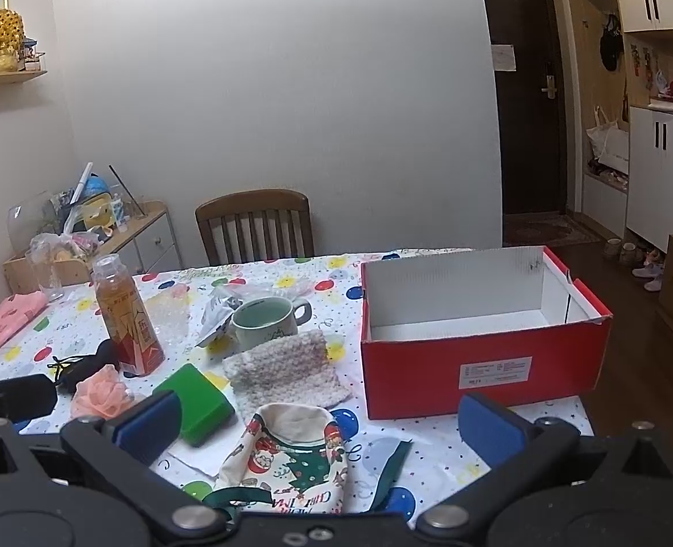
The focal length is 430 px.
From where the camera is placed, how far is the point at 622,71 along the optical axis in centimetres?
232.7

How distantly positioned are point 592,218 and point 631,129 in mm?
903

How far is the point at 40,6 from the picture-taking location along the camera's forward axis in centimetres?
113.8

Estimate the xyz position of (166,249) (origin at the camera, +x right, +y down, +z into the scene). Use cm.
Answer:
(-65.0, -9.7, 154.9)

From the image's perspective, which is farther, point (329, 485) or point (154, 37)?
point (154, 37)

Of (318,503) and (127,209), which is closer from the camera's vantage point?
(318,503)

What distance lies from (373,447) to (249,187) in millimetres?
1287

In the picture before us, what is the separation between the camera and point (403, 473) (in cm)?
38.7

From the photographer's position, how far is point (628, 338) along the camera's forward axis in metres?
1.620

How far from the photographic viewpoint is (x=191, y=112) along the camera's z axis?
4.707ft

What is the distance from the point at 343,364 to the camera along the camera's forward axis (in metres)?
0.574

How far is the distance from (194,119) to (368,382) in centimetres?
134.0

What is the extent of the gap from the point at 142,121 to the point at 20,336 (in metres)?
0.981

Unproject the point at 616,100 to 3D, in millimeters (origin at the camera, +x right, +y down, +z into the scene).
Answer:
(2116, -1332, 2527)

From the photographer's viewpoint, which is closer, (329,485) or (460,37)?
(329,485)

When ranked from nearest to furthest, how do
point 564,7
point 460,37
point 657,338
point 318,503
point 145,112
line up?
1. point 318,503
2. point 460,37
3. point 145,112
4. point 657,338
5. point 564,7

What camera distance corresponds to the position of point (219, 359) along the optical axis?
62.3 cm

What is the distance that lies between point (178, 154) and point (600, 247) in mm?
2617

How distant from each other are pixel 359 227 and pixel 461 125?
1.788 ft

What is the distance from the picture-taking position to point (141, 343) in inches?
23.26

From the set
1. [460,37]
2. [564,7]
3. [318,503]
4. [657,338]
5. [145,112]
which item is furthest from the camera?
[564,7]

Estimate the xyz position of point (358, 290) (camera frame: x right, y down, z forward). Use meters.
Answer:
(0.040, 0.031, 0.768)

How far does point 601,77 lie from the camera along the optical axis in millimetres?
2500
